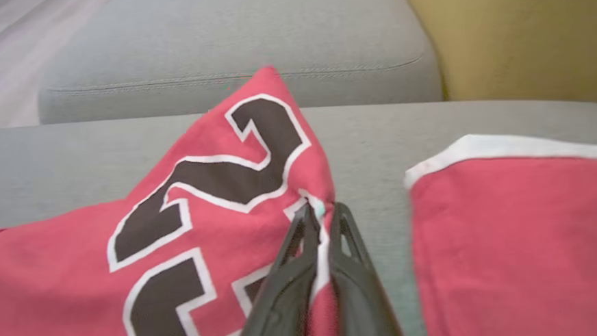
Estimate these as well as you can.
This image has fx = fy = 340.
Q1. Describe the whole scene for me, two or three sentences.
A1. A dark gripper is pinching a pinkish-red piece of fabric with black, white-outlined lettering or numbers and lifting it into a peak. Another pinkish-red piece with a white edge lies to the right. Behind them is a grey upholstered surface, with a grey cushion and something mustard yellow at the top.

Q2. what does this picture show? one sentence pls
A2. A gripper holding up a fold of pinkish-red printed cloth over what looks like a grey sofa.

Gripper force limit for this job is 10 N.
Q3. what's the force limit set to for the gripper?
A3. 10 N

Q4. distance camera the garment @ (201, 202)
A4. Approximately 113 mm.

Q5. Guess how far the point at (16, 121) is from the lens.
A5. About 1033 mm.

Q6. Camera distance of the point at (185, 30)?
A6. Approximately 468 mm.

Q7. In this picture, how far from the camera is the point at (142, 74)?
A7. 432 mm or so.

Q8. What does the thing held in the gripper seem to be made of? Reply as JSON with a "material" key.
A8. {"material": "fabric"}

